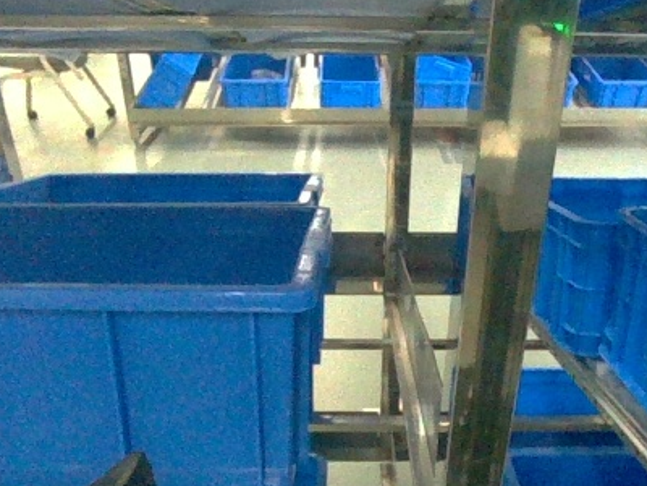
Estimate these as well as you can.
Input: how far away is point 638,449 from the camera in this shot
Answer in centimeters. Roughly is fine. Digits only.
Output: 60
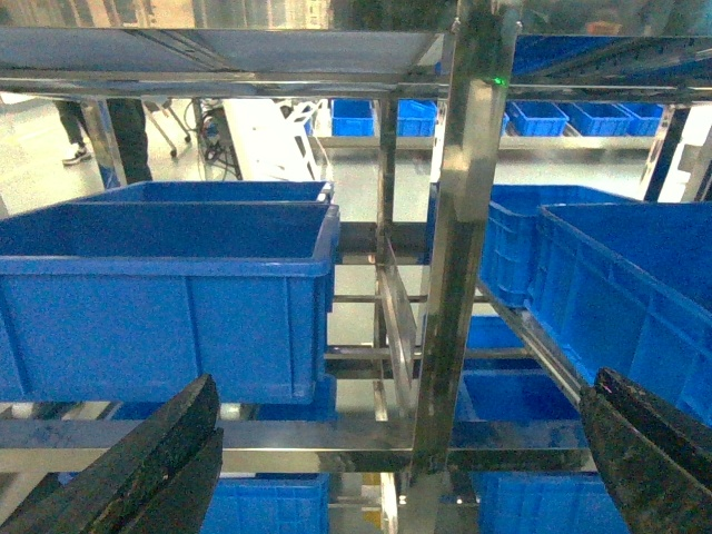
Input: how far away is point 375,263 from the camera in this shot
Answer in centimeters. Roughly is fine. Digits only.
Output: 107
